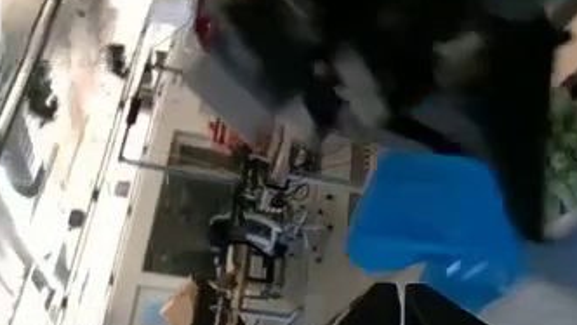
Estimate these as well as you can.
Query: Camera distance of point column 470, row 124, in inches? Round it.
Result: That's 8 inches.
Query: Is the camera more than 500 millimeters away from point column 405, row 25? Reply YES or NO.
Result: NO
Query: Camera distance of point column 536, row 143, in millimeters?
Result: Estimated at 196 millimeters.
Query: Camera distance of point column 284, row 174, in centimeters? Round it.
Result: Close to 373 centimeters.
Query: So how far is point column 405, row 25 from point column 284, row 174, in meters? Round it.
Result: Somewhere around 3.53 meters.
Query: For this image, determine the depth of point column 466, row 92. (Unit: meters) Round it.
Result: Around 0.20 meters.
